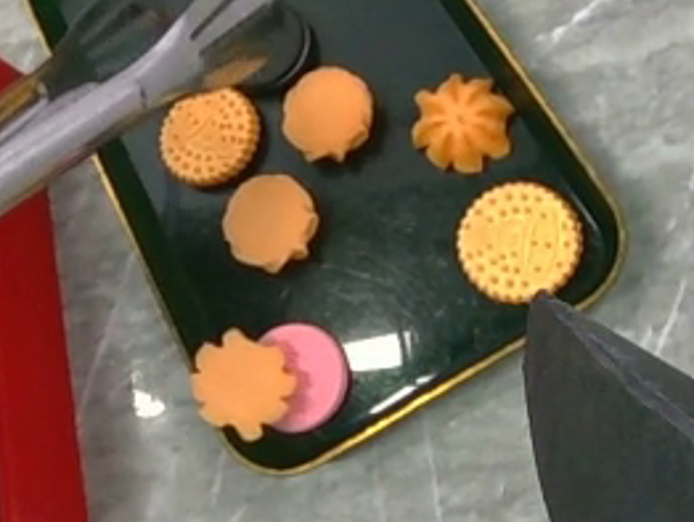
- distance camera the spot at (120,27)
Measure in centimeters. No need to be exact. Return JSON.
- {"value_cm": 39}
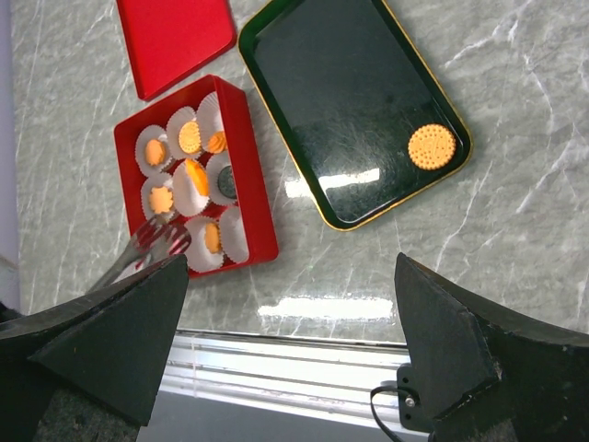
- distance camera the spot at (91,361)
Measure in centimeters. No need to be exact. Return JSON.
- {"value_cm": 8}
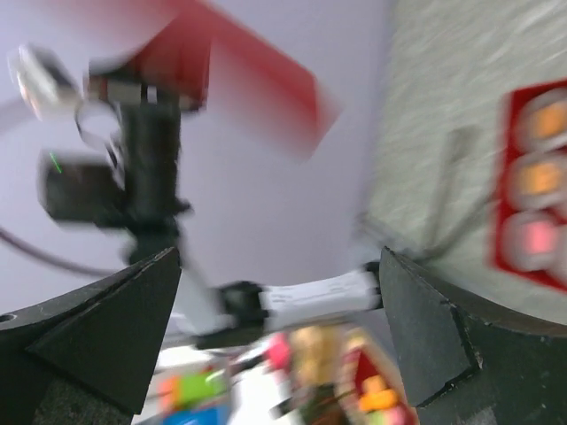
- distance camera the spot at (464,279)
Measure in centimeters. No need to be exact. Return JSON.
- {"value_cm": 62}
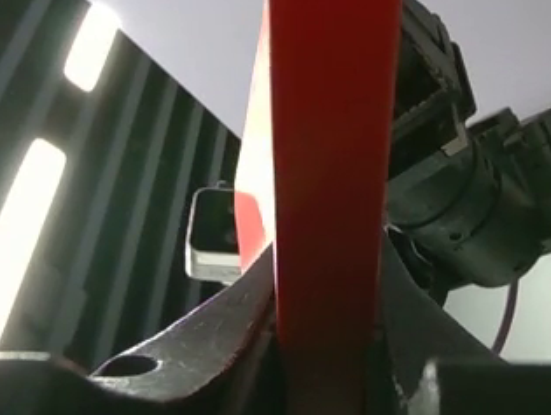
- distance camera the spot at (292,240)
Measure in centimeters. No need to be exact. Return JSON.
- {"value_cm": 8}
